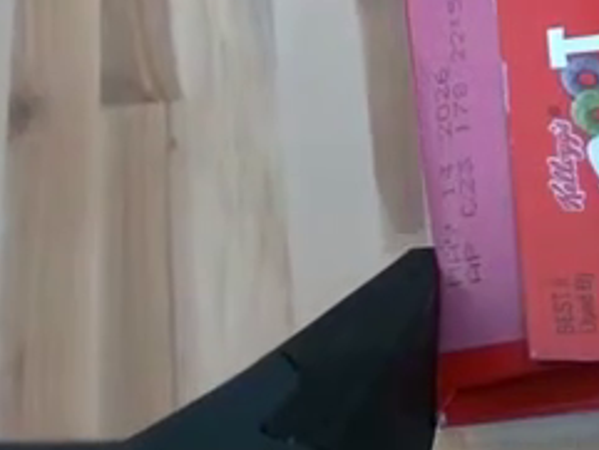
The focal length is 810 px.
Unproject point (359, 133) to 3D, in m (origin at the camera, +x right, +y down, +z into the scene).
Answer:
(0.031, -0.046, 0.410)

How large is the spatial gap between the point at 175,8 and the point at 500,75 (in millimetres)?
364

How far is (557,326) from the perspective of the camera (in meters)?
0.092

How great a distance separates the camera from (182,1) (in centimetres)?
44.6

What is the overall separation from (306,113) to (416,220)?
0.260 feet

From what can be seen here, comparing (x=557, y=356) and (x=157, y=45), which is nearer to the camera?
(x=557, y=356)

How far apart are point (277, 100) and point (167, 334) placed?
12.4 cm

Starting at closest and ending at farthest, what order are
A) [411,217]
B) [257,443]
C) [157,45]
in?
[257,443] → [411,217] → [157,45]

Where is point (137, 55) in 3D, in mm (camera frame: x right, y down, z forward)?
(-80, -88, 442)

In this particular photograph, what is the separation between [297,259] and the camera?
40.0 cm

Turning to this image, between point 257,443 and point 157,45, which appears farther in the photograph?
point 157,45

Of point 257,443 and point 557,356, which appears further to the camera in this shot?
point 557,356

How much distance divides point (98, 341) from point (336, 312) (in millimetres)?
335

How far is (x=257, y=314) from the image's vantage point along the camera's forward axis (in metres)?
0.397

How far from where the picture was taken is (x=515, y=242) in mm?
98

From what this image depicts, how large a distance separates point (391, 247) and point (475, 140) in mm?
291

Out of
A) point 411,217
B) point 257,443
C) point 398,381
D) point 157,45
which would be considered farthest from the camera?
point 157,45

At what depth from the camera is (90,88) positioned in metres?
0.441

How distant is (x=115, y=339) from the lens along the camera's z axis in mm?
405

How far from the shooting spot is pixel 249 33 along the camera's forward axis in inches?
17.10

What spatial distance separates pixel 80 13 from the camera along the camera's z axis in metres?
0.453

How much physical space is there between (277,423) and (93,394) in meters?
0.352

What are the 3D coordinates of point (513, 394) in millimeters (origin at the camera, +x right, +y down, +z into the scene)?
(26, 21, 98)
